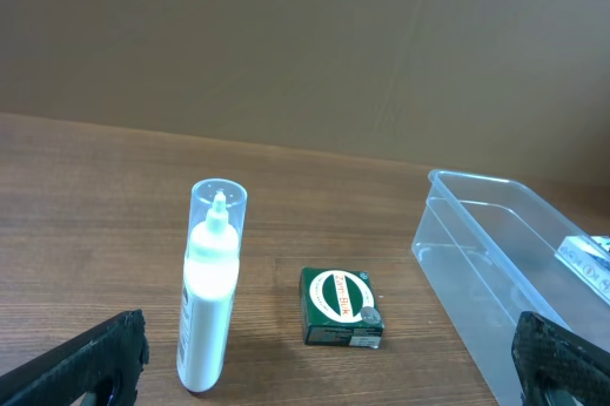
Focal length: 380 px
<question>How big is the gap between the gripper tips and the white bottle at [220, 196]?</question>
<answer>around 13.1 centimeters</answer>
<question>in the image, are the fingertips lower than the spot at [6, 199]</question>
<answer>yes</answer>
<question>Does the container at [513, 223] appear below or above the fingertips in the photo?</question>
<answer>above</answer>
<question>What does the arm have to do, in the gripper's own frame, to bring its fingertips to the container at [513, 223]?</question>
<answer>21.2 centimeters right; 15.4 centimeters down; 31.7 centimeters forward</answer>
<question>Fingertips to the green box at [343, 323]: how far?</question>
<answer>around 21.5 centimeters</answer>
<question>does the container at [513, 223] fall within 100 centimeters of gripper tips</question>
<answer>yes</answer>
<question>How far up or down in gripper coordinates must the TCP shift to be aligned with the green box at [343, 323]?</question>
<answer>15.0 centimeters down</answer>
